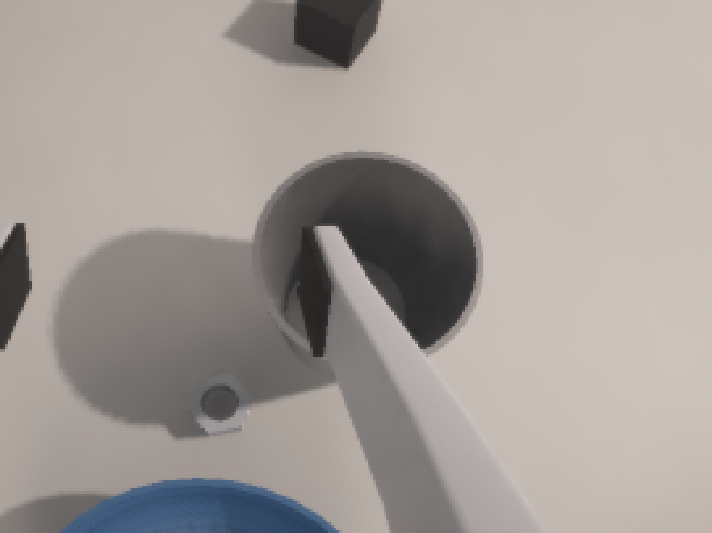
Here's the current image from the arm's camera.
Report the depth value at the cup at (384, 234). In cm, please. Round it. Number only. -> 32
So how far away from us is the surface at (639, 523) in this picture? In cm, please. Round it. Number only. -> 31
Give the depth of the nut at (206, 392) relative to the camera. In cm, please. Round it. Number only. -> 30
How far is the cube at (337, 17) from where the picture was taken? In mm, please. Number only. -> 356
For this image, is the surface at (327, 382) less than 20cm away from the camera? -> no
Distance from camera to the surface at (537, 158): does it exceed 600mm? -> no
